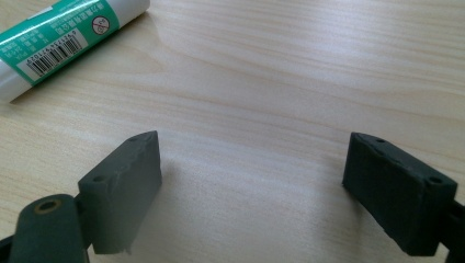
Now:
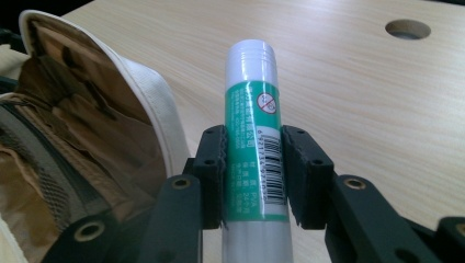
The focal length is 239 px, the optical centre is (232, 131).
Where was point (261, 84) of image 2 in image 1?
moved
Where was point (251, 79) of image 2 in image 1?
moved
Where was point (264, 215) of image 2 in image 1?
moved
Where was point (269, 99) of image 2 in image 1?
moved
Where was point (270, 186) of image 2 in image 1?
moved
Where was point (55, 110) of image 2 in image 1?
out of view
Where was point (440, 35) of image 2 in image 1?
out of view
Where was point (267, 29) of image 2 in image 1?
out of view
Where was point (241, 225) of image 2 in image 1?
moved
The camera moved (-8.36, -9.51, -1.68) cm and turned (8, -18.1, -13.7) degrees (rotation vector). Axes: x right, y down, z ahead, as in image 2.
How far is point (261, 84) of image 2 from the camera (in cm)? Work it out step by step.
Match in image 1: it moved, so can't triangulate
Depth by eye ≈ 11.2 cm
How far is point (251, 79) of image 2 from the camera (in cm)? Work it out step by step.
Match in image 1: it moved, so can't triangulate
Depth by eye ≈ 11.4 cm
